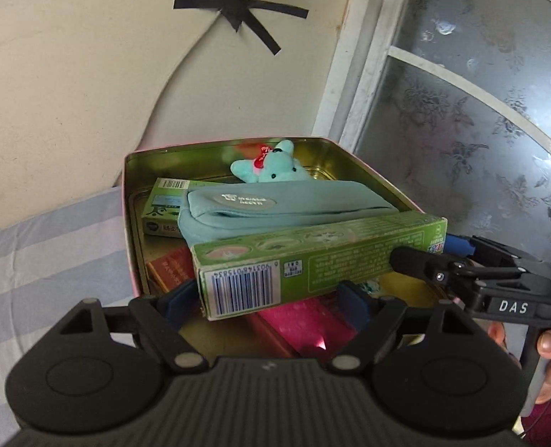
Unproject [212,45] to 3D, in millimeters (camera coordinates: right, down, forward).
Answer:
(-82, -235, 289)

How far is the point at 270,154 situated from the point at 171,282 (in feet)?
0.64

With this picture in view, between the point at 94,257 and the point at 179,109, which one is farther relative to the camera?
the point at 179,109

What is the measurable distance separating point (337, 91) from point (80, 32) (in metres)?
0.45

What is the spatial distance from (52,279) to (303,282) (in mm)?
238

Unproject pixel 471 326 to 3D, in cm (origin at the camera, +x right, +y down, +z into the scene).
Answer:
(6.8, 3.6, 6.9)

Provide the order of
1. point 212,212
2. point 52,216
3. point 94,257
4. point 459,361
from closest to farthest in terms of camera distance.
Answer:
point 459,361 < point 212,212 < point 94,257 < point 52,216

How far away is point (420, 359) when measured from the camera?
2.30 inches

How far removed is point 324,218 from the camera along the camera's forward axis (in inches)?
8.48

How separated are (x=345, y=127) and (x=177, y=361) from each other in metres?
0.56

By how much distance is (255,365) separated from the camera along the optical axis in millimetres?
61

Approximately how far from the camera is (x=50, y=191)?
0.25 metres

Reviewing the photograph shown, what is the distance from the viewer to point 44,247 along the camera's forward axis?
214mm

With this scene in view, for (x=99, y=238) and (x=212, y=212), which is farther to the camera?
(x=99, y=238)

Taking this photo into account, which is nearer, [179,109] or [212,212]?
[212,212]

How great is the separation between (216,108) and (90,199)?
221 millimetres

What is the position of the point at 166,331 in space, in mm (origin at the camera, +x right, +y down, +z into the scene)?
(-33, 33, 72)

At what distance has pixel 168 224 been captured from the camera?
0.25 meters

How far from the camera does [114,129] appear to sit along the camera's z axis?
0.28 meters

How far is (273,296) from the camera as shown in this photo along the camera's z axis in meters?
0.14

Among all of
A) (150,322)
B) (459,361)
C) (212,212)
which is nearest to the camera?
(459,361)

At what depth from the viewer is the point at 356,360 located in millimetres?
62

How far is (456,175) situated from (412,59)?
229 millimetres
